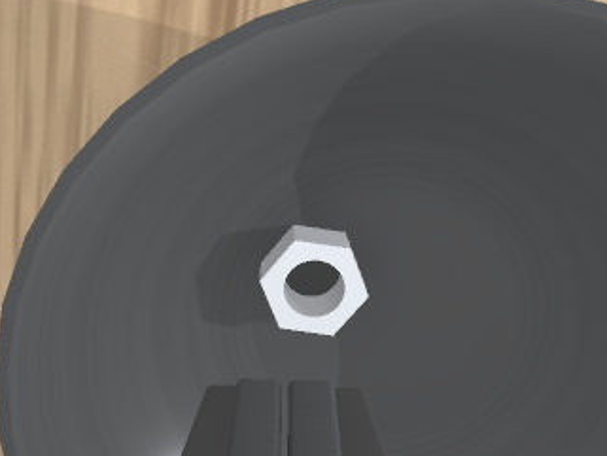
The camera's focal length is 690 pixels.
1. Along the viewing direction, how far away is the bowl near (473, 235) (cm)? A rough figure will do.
20
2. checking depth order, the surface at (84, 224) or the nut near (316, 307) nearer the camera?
surface at (84, 224)
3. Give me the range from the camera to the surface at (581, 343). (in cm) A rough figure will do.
20
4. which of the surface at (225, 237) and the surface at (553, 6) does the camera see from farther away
surface at (225, 237)
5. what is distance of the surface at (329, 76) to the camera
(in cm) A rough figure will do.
16
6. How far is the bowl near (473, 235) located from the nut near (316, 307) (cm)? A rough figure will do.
5
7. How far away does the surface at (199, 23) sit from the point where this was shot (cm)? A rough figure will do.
18
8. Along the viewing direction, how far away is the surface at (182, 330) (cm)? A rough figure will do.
20
